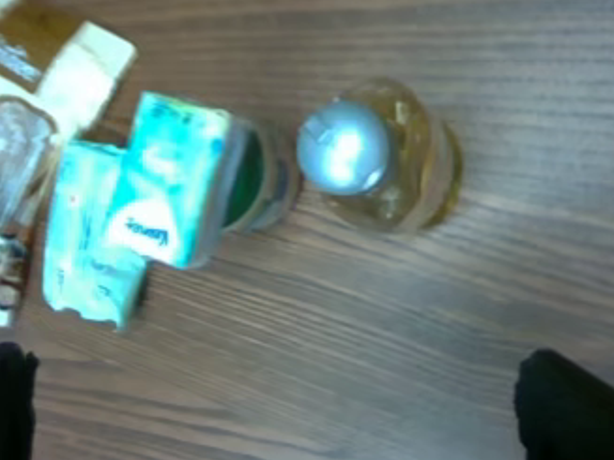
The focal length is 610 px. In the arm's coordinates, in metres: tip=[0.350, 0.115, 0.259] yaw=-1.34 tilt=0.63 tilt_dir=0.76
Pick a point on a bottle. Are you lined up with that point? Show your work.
Bottle: at (378, 154)
Where the gripper would land if lowered straight down: (453, 265)
Gap right in the picture ≈ -0.008 m
Gap up in the picture ≈ 0.046 m
Picture right, in the arm's axes = (cos(yaw), sin(yaw)) = (cos(-1.34), sin(-1.34)) = (0.229, -0.973)
Picture up, in the arm's axes = (-sin(yaw), cos(yaw)) = (0.973, 0.229)
Move = gap right × picture right + gap up × picture up = -0.008 × (0.229, -0.973) + 0.046 × (0.973, 0.229) = (0.043, 0.018) m
Target = tip + move = (0.350, 0.115) + (0.043, 0.018) = (0.393, 0.133) m
Distance to move = √(0.043² + 0.018²) = 0.047 m
Lined up (within 0.02 m)? 0.047 ≥ 0.02, so no
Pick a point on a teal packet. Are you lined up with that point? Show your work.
Teal packet: at (94, 271)
Where the gripper would land if lowered straight down: (453, 265)
Gap right in the picture ≈ -0.222 m
Gap up in the picture ≈ -0.009 m
Picture right, in the arm's axes = (cos(yaw), sin(yaw)) = (cos(-1.34), sin(-1.34)) = (0.229, -0.973)
Picture up, in the arm's axes = (-sin(yaw), cos(yaw)) = (0.973, 0.229)
Move = gap right × picture right + gap up × picture up = -0.222 × (0.229, -0.973) + (-0.009) × (0.973, 0.229) = (-0.060, 0.214) m
Target = tip + move = (0.350, 0.115) + (-0.060, 0.214) = (0.290, 0.329) m
Distance to move = √((-0.060)² + 0.214²) = 0.222 m
Lined up (within 0.02 m)? 0.222 ≥ 0.02, so no
